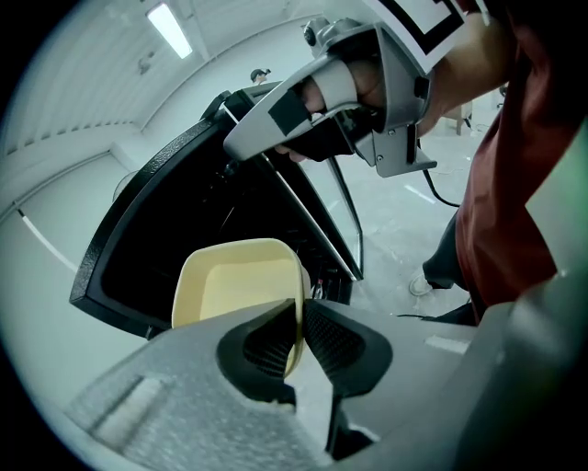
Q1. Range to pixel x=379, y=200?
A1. about 1.112m

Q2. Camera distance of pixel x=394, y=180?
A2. about 1.128m

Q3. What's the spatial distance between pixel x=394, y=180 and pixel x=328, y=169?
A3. about 0.984m

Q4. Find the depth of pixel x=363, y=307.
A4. about 0.764m

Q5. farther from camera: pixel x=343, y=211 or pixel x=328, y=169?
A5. pixel x=343, y=211

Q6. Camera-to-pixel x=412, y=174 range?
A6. about 1.052m

